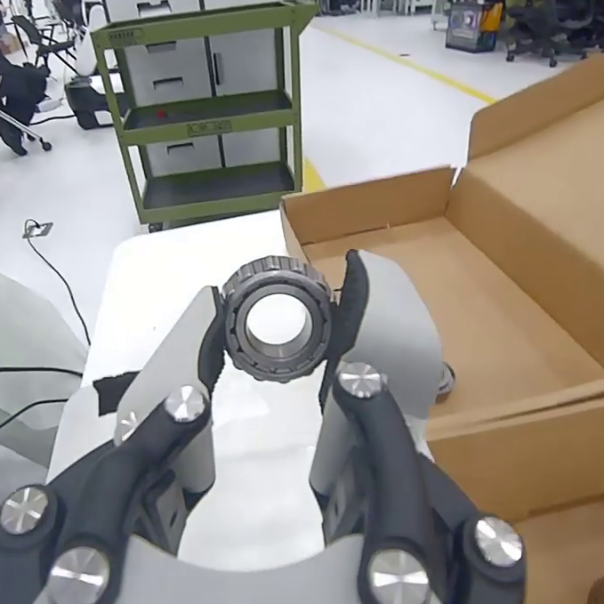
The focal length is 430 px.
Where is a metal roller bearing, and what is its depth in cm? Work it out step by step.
Location: (261, 277)
Edge pixels: (277, 256), (277, 381)
Size in pixels = 381 − 256 = 125 px
Real size ≈ 3.7 cm
Distance from the camera = focal length × real size ÷ size in pixels = 430 × 3.7 ÷ 125 = 12.7 cm
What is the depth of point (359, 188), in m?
0.487
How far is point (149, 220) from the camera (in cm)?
164.5
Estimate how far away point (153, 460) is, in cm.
7.7
